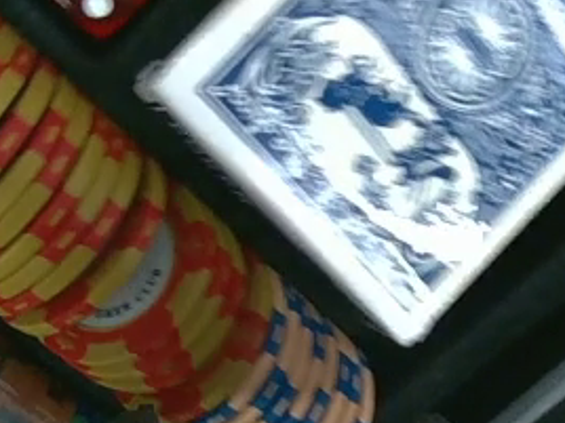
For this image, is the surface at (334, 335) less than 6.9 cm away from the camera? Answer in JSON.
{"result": false}
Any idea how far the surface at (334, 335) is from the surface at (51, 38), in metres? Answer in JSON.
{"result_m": 0.074}
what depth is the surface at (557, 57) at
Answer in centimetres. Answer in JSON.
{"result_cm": 14.9}
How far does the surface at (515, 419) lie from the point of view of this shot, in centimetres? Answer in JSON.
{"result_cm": 15.3}
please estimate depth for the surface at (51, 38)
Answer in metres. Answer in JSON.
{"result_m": 0.144}
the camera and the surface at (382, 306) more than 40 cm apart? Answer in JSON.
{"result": false}
